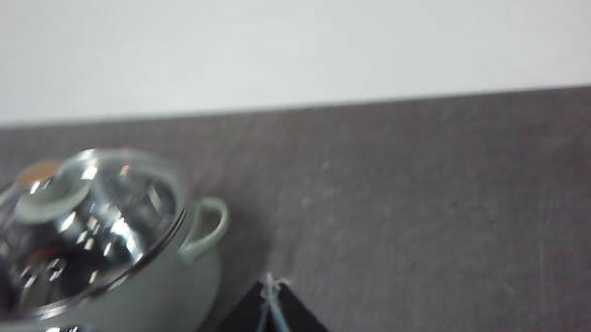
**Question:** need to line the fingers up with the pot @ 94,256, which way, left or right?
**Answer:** left

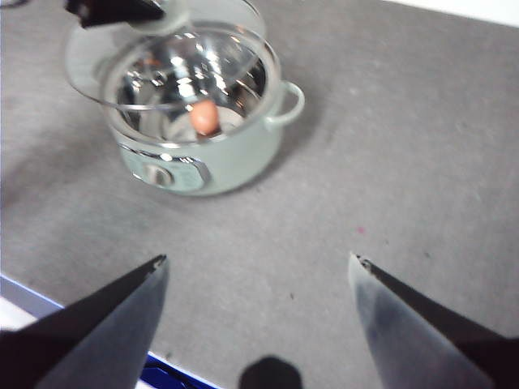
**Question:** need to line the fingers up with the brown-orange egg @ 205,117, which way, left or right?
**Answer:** left

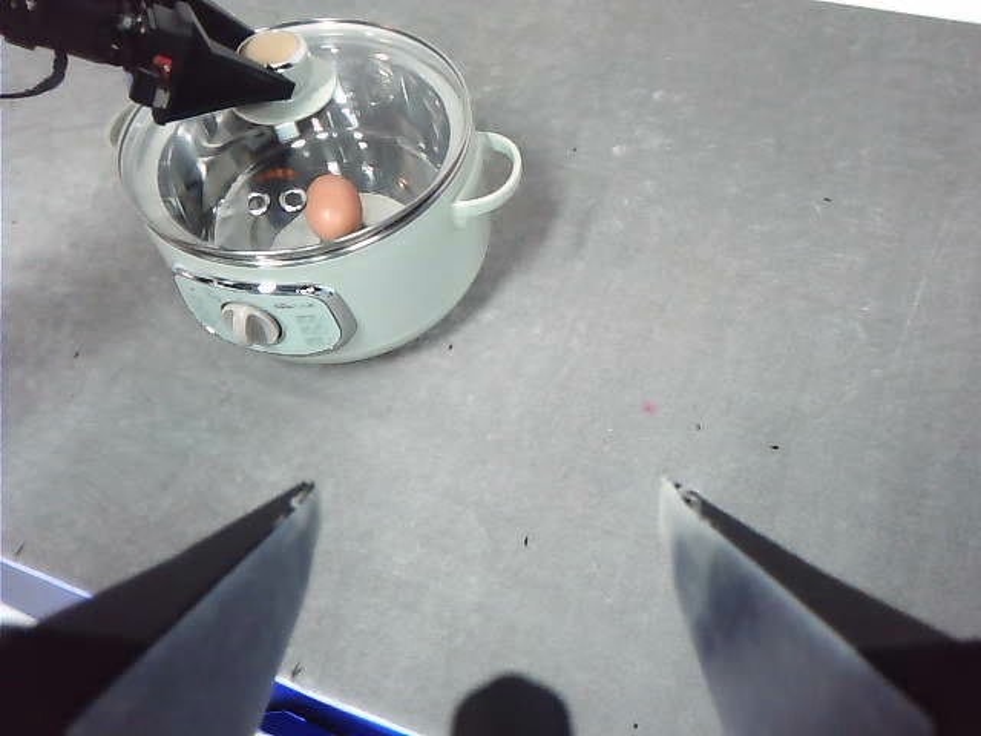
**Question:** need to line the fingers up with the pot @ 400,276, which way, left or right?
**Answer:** left

